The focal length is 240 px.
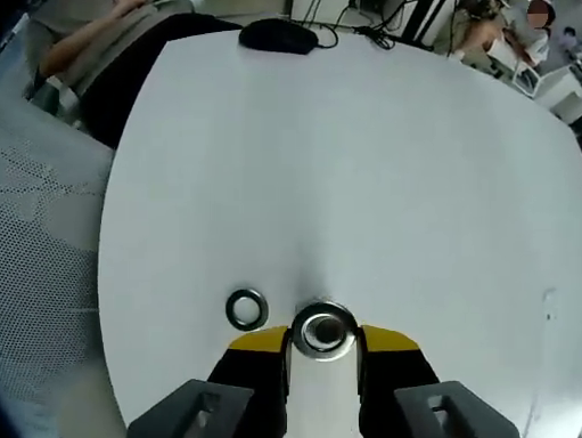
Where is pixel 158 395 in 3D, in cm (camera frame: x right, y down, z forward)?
(-13.4, 16.8, 16.1)

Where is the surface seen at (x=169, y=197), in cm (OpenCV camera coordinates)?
(-12.0, -2.1, 21.5)

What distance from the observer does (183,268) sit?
7.78 inches

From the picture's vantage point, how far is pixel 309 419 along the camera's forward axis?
0.164 metres

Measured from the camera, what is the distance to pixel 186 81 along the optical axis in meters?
0.258

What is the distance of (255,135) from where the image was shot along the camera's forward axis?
0.236 m

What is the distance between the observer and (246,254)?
20.4 centimetres

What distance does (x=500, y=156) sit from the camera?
0.255m

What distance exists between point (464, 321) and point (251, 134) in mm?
301

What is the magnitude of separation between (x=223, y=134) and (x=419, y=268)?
9.42 inches

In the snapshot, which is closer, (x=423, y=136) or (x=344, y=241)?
(x=344, y=241)

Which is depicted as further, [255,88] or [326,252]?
[255,88]

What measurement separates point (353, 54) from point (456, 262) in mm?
311

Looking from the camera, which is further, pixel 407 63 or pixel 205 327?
pixel 407 63

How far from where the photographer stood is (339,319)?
0.112 m

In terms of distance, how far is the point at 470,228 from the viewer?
8.65 inches

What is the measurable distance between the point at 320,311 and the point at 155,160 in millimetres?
224

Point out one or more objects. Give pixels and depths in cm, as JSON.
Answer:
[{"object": "black mouse", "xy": [277, 35], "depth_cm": 25.5}, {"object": "steel washer", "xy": [324, 329], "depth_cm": 11.1}, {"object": "white table", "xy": [387, 164], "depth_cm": 23.4}]
